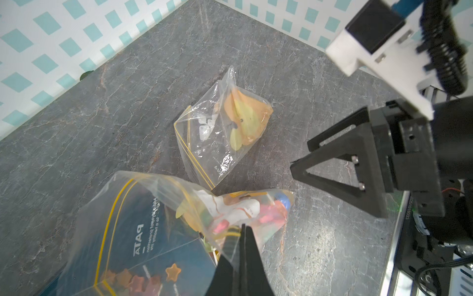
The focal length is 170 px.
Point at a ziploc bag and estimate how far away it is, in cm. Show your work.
Position in the image: (219, 126)
Endpoints: (184, 164), (253, 93)
Size in the image = sqrt((253 - 184)^2 + (164 - 93)^2) = 99 px
Real size: about 19.7 cm
Distance = focal length * real size / size in the image = 170 * 19.7 / 99 = 33.8 cm
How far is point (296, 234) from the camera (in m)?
0.278
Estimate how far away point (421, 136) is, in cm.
11.0
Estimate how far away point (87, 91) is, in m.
0.382
